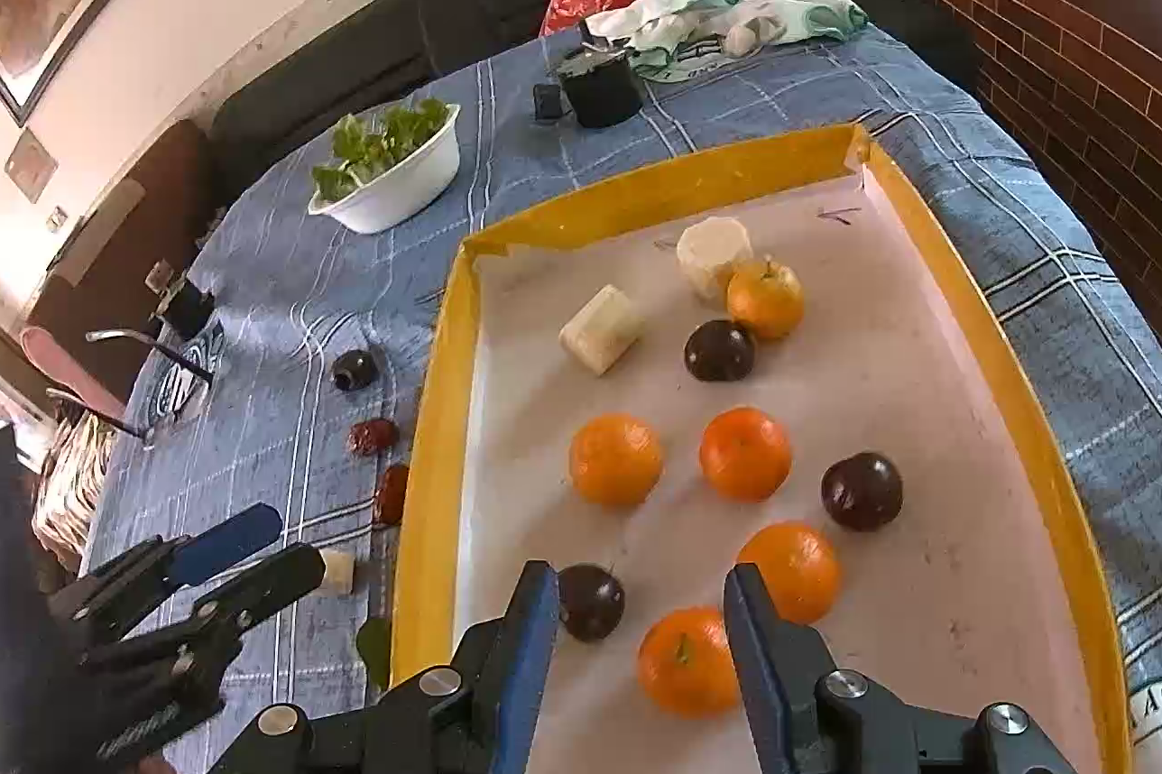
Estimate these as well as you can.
If the robot visits the orange at [797, 566] first and then the pale cut fruit chunk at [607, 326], which way does it travel between them, right or left?

left

Using a depth slice that isolates whichever of the orange at [797, 566] and the pale cut fruit chunk is nearer, would the slice exclude the pale cut fruit chunk?

yes

If a radar at the camera scanned the scene, which of the orange at [797, 566] or the pale cut fruit chunk would give the shorter echo delay?

the orange

From the camera's viewpoint, on which side of the pale cut fruit chunk is the orange at [797, 566] located: left or right?

right

